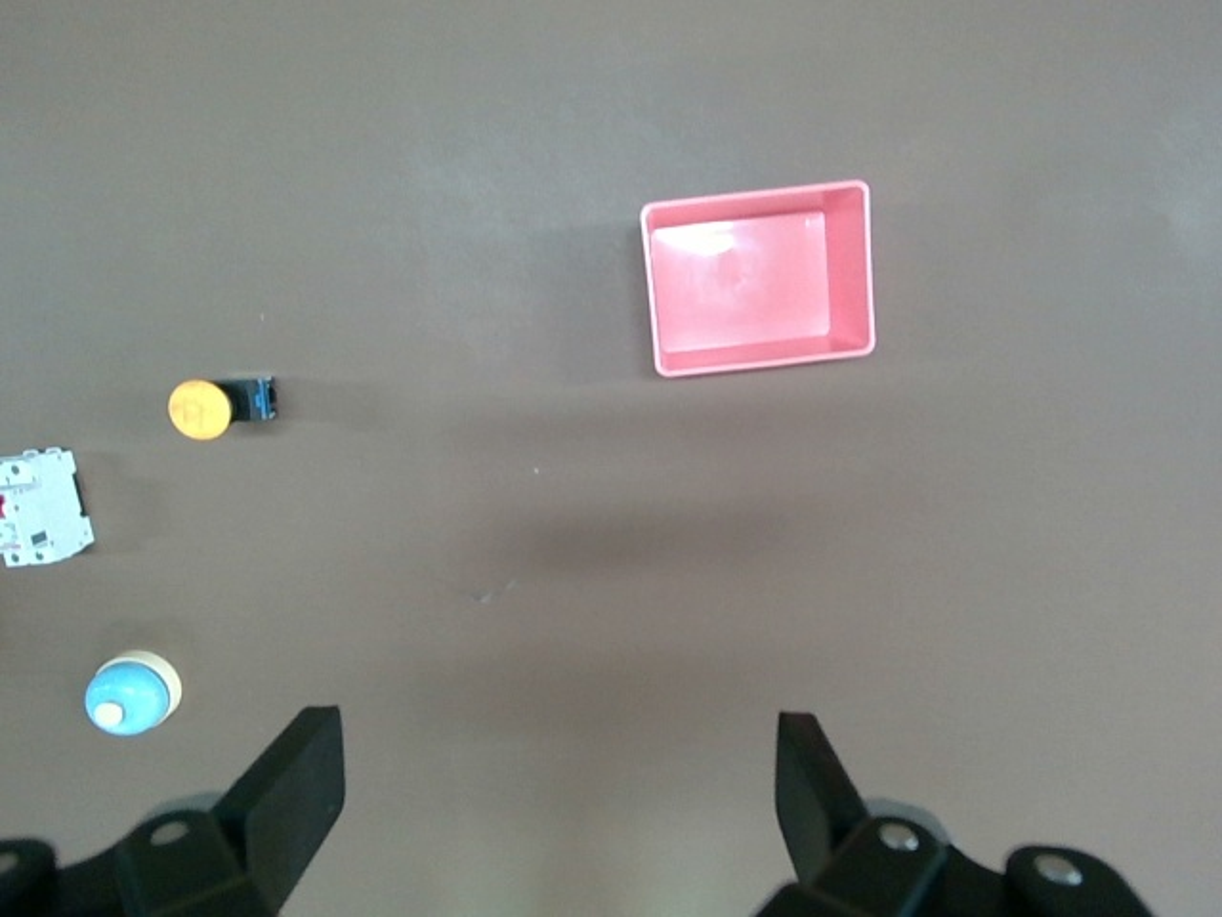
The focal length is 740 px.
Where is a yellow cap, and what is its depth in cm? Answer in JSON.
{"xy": [201, 411], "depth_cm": 48.0}
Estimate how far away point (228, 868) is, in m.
0.10
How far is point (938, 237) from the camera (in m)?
0.54
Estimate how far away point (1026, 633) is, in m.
0.60
